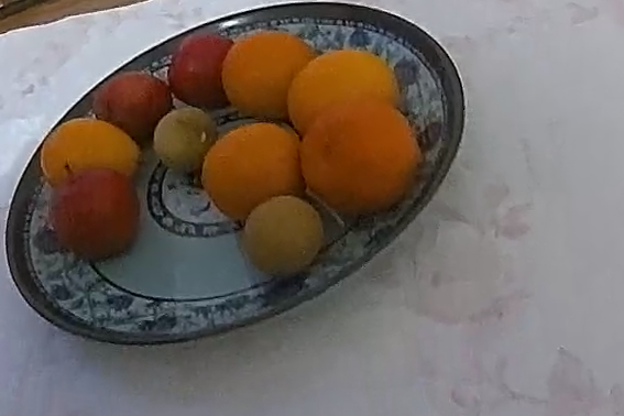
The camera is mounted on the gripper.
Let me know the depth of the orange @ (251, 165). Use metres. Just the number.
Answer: 0.207
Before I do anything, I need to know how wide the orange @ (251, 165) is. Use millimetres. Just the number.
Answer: 33
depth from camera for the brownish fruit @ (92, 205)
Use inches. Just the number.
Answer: 8.7
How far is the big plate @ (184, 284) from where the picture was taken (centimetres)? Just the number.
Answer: 22.0
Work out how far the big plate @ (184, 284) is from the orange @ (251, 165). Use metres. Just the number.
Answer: 0.045
